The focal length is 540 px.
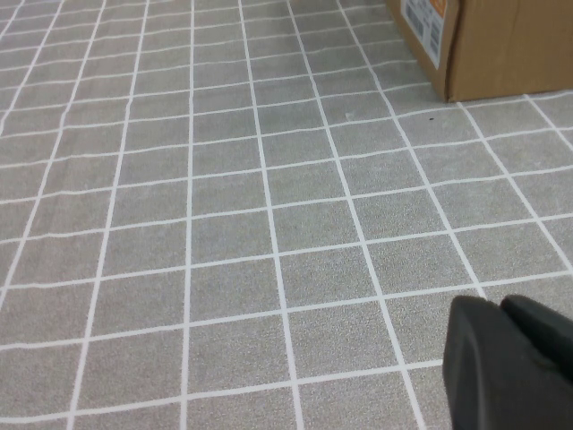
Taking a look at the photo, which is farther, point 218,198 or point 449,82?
point 449,82

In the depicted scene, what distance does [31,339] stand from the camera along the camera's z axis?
270 mm

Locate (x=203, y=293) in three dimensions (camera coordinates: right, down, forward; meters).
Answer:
(-0.042, 0.034, 0.283)

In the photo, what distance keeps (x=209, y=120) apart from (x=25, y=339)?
0.204 metres

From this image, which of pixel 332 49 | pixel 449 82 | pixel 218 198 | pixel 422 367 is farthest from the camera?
pixel 332 49

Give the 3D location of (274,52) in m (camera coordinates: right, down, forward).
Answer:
(-0.008, -0.153, 0.476)

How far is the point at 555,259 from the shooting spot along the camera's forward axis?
0.920 feet

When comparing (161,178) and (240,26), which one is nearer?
(161,178)

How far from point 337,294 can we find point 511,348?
0.186 metres

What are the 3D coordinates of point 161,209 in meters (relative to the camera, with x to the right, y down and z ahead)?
(-0.075, -0.011, 0.335)

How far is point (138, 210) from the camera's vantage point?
1.103 ft

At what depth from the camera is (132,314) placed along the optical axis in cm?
27.7

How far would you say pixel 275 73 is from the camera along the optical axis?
0.449m

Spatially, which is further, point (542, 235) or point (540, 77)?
point (540, 77)

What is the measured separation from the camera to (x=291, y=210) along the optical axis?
324mm

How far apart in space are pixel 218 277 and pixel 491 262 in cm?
14.3

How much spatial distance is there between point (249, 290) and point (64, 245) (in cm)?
11.8

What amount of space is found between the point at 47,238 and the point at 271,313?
0.149 metres

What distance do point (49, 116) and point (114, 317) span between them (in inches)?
8.82

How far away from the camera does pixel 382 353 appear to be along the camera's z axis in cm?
24.8

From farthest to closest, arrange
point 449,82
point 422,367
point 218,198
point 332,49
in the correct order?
1. point 332,49
2. point 449,82
3. point 218,198
4. point 422,367

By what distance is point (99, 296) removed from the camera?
28.7 centimetres

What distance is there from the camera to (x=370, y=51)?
463 millimetres
